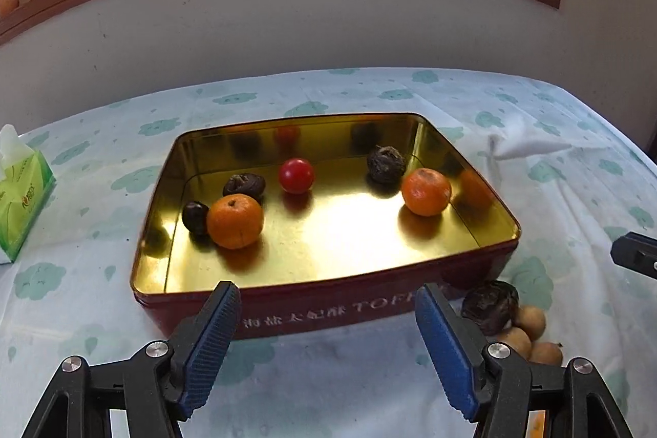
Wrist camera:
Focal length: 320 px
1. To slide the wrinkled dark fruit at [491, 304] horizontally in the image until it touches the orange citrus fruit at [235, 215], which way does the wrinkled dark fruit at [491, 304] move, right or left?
Left.
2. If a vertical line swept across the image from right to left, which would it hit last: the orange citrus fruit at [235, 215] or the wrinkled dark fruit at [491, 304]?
The orange citrus fruit.
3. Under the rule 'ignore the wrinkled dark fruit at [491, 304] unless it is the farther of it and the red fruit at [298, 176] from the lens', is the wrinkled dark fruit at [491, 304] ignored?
Yes.
